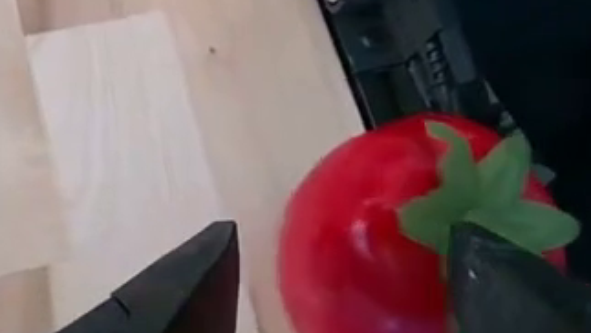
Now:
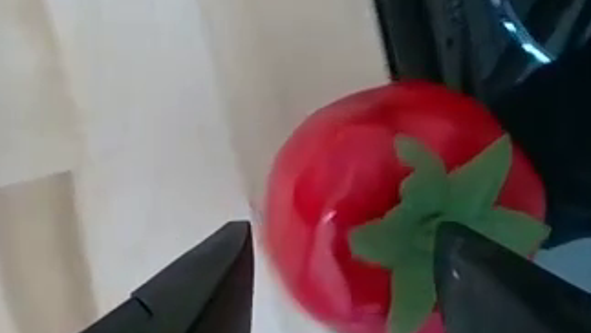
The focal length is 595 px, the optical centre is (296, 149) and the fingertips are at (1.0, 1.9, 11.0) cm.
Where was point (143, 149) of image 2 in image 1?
[130, 238]
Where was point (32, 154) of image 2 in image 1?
[6, 248]
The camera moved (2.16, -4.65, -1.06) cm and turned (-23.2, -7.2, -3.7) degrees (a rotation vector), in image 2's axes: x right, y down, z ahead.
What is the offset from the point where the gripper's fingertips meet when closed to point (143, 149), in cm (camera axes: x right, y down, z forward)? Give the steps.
Match in image 1: (130, 238)
Lens distortion: small
Corrected for the turn = (130, 238) rotated by (23.2, 7.2, 3.7) degrees = (209, -15)
Shift in y = -15 - 149 = -164 px
Pixels from centre = -15 - 149 = -164 px
Depth = (focal length × move down - pixels from centre × move ahead) / shift = (595 × (-4.65) - (-164) × (-1.06)) / (-164) = (-2766.75 - 173.84) / (-164) = -2940.59 / (-164) = 17.9 cm
Right of the camera = (x - centre x) × depth / focal length = (143 - 296) × 17.9 / 595 = -4.6 cm
Down from the camera = (y - centre y) × depth / focal length = (149 - 149) × 17.9 / 595 = 0.0 cm
From the fingertips = (right, down, depth) - fingertips = (-4.6, 0.0, 17.9) - (1.0, 1.9, 11.0) = (-5.6, -1.9, 6.9) cm
Between the fingers? no
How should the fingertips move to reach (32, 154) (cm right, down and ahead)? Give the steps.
Match in image 1: (6, 248)
Lens distortion: small
Corrected for the turn = (6, 248) rotated by (23.2, 7.2, 3.7) degrees = (92, -12)
Shift in y = -12 - 154 = -166 px
Pixels from centre = -12 - 149 = -161 px
Depth = (focal length × move down - pixels from centre × move ahead) / shift = (595 × (-4.65) - (-161) × (-1.06)) / (-166) = (-2766.75 - 170.66) / (-166) = -2937.41 / (-166) = 17.7 cm
Right of the camera = (x - centre x) × depth / focal length = (32 - 296) × 17.7 / 595 = -7.9 cm
Down from the camera = (y - centre y) × depth / focal length = (154 - 149) × 17.7 / 595 = 0.1 cm
From the fingertips = (right, down, depth) - fingertips = (-7.9, 0.1, 17.7) - (1.0, 1.9, 11.0) = (-8.9, -1.8, 6.7) cm
Between the fingers? no
